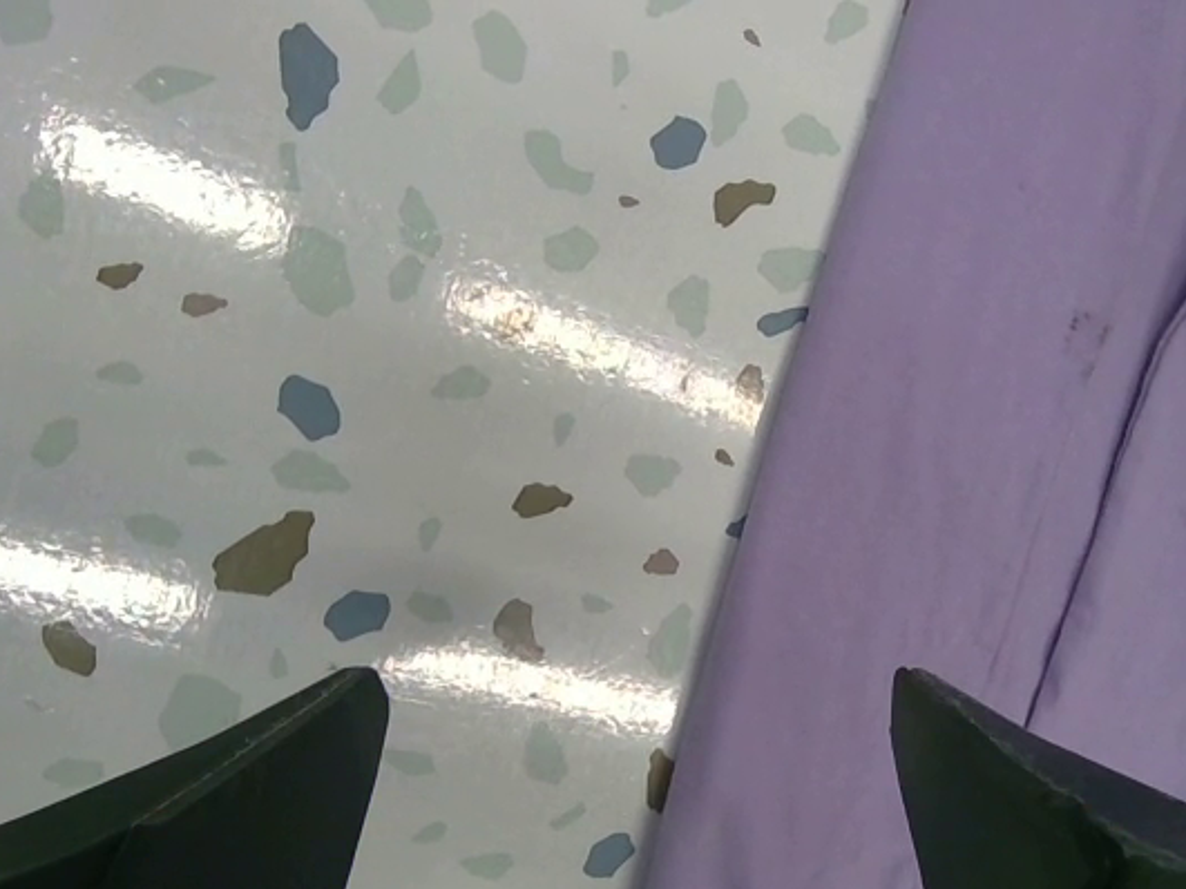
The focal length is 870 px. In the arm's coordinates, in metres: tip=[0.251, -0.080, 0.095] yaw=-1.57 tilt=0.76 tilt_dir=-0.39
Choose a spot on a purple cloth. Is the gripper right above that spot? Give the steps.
Purple cloth: pixel (1073, 436)
Going straight down, the gripper lands at: (534, 588)
Gap right in the image ~ 0.178 m
Gap up in the image ~ 0.039 m
Image right, in the arm's axes = (cos(yaw), sin(yaw)) = (cos(-1.57), sin(-1.57)) = (0.001, -1.000)
Image up, in the arm's axes = (-sin(yaw), cos(yaw)) = (1.000, 0.001)
Move = gap right * image right + gap up * image up = 0.178 * (0.001, -1.000) + 0.039 * (1.000, 0.001) = (0.039, -0.178) m
New position = tip + move = (0.251, -0.080) + (0.039, -0.178) = (0.290, -0.258) m
Length of the move = sqrt(0.039**2 + (-0.178)**2) = 0.182 m
Lined up (within 0.02 m)? 0.182 >= 0.02, so no
